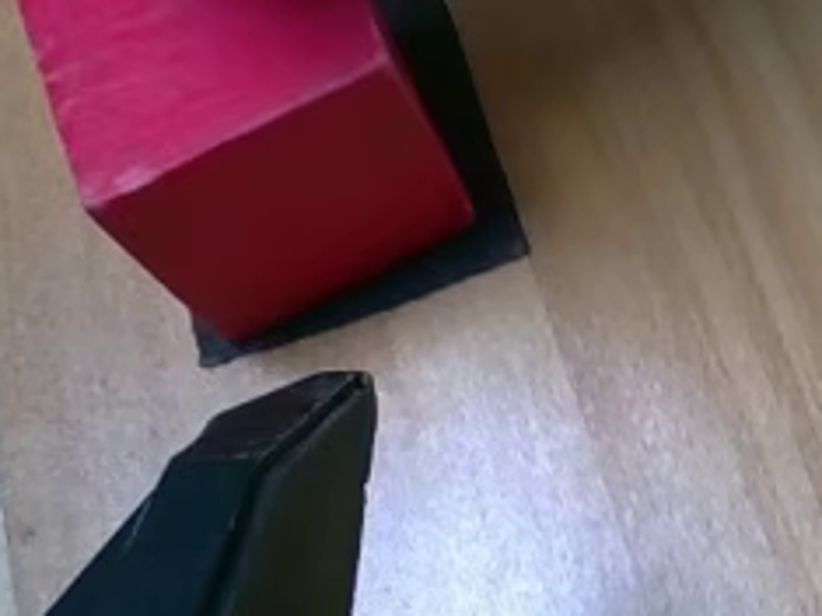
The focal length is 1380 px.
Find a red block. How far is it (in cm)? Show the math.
Pixel: (246, 138)
Opposite edges: (78, 187), (381, 32)
Size in pixels = √((381 − 78)² + (187 − 32)²) = 340 px
Real size ≈ 4.0 cm
Depth = focal length × real size ÷ size in pixels = 1380 × 4.0 ÷ 340 = 16.2 cm
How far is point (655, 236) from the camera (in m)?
0.190
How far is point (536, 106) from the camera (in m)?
0.202
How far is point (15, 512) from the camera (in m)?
0.189
